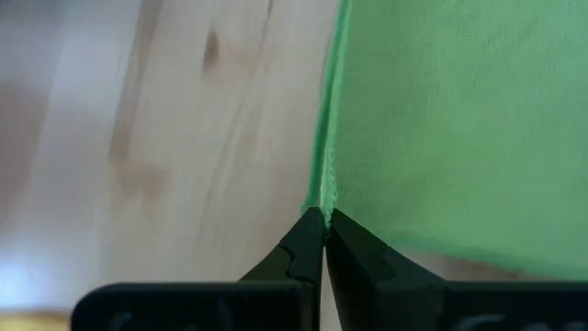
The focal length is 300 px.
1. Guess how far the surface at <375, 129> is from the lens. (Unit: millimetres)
Around 145 millimetres.
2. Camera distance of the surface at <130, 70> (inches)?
Around 6.5 inches.
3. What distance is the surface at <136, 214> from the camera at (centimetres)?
Around 15.6 centimetres.
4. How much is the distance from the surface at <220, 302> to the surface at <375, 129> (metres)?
Around 0.125 metres.
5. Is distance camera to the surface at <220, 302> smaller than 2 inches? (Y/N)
Y.
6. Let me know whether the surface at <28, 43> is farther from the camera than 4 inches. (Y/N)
Y.
